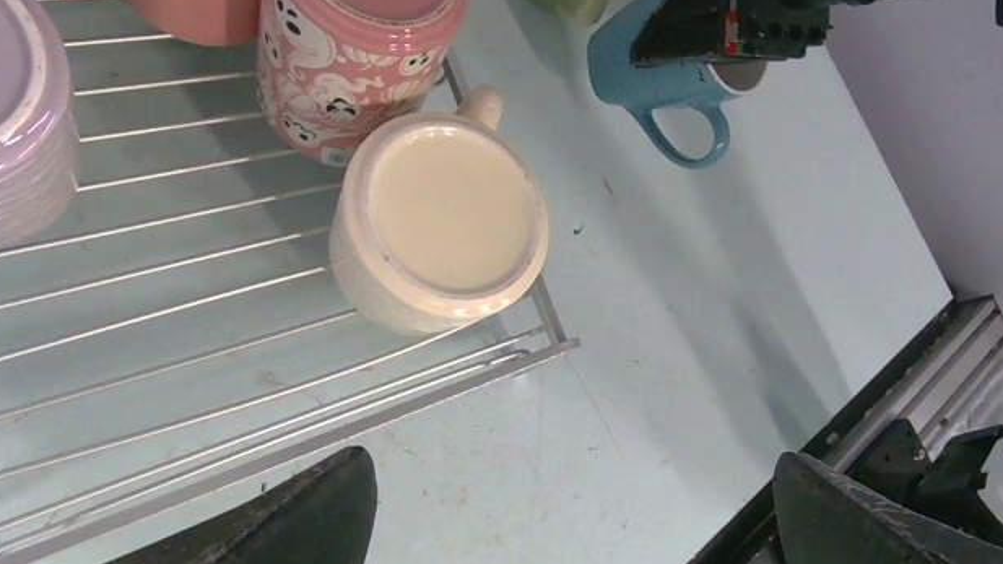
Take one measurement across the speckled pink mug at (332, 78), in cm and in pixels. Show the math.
True size ~ 8.9 cm
Opposite edges: (259, 78), (434, 78)
Apparent size = 434 - 259 = 175 px
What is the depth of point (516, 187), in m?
0.349
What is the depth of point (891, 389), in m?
0.667
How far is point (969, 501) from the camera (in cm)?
47.8
